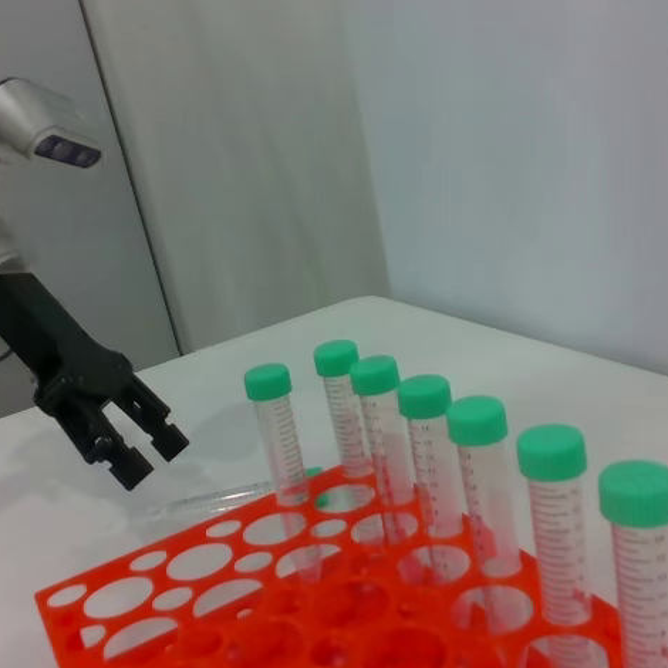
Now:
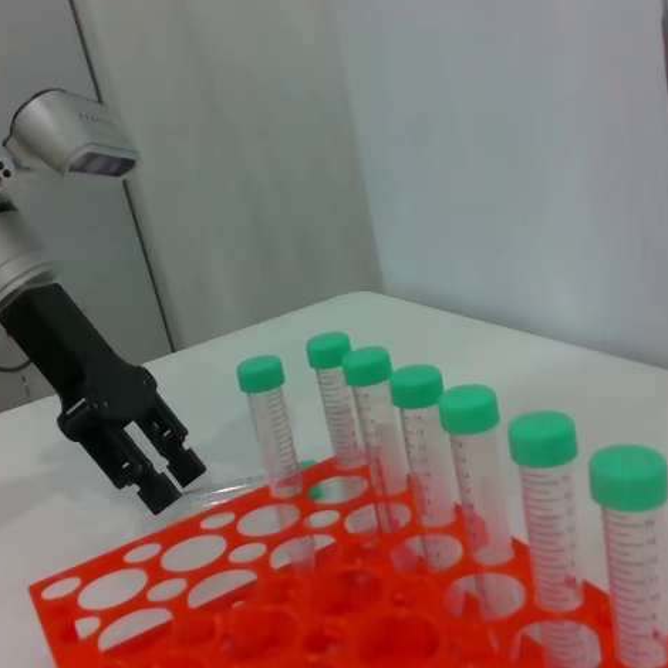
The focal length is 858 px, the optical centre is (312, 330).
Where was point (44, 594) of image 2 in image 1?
[50, 602]
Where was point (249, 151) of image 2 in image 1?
[257, 154]
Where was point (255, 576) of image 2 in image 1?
[260, 585]
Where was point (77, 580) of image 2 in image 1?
[82, 588]
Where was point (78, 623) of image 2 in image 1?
[84, 631]
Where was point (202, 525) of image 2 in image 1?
[208, 533]
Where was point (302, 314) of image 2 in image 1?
[309, 319]
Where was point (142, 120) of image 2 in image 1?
[151, 122]
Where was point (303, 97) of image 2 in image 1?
[312, 100]
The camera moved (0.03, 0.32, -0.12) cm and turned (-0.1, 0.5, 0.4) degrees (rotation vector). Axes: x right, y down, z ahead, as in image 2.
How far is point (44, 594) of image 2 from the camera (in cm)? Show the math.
Same point in image 1: (50, 602)
Lens distortion: small
With the camera's turn undone = (50, 602) rotated by (0.1, -0.5, -0.4) degrees = (44, 603)
Disparity in y = 603 - 594 = 9 px, too small to triangulate
Depth ≈ 38.0 cm
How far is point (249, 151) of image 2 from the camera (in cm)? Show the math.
Same point in image 1: (257, 154)
Lens distortion: small
With the camera's turn undone = (257, 154) rotated by (0.1, -0.5, -0.4) degrees = (248, 153)
Disparity in y = 153 - 151 = 2 px, too small to triangulate
Depth ≈ 143.8 cm
